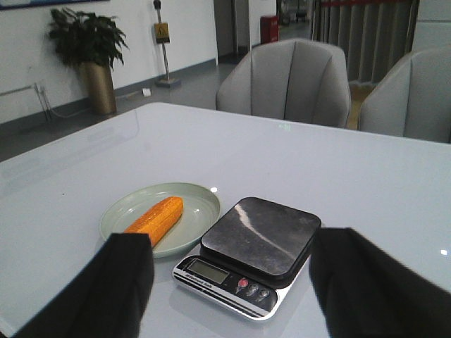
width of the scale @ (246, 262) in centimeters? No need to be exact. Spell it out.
Fourteen centimetres
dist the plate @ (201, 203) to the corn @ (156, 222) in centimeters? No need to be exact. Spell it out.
Eleven centimetres
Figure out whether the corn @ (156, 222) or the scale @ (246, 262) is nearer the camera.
The scale
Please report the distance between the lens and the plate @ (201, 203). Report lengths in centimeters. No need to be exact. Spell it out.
Sixty-two centimetres
